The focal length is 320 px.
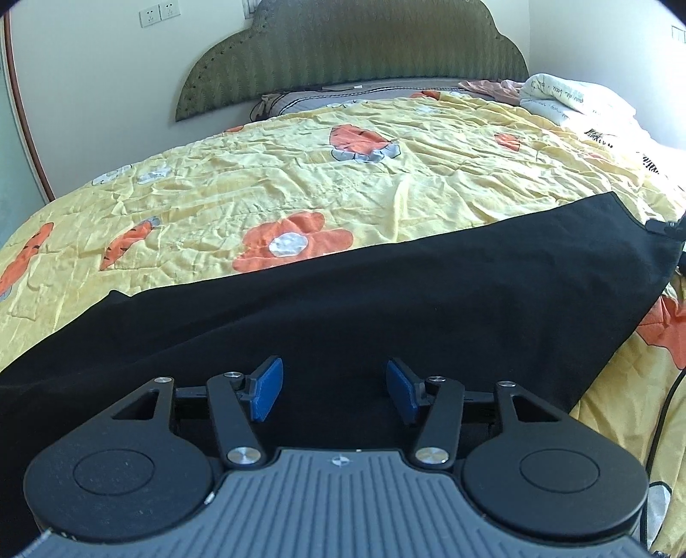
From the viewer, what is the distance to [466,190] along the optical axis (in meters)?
0.309

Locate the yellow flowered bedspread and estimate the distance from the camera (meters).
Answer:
(386, 172), 0.357 meters

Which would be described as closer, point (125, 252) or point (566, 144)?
point (125, 252)

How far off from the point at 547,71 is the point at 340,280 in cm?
227.1

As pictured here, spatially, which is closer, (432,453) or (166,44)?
(432,453)

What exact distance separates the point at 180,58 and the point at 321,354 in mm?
1416

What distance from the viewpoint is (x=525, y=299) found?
18.7cm

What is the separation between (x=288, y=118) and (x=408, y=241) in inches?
22.00

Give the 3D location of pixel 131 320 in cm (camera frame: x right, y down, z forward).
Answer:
(-14.7, 2.3, 19.2)

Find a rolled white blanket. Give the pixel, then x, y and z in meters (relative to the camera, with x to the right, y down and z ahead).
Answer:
[570, 98], at (0.674, -0.551, 0.622)

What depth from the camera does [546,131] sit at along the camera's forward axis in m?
0.476

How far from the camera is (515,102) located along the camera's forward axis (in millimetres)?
849

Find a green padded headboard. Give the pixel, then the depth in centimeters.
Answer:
(352, 56), 118.5 centimeters

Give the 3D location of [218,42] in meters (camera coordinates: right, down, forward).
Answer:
(-0.503, -1.023, 0.970)

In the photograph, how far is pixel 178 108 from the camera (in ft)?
3.500

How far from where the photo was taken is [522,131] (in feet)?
1.539

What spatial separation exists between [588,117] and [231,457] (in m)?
1.062

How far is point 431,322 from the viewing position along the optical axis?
181 millimetres

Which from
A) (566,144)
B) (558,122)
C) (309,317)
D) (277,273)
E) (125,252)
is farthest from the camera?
(558,122)

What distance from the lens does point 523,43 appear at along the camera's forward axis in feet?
4.501

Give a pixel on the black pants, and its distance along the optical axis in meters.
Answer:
(386, 301), 0.196 meters
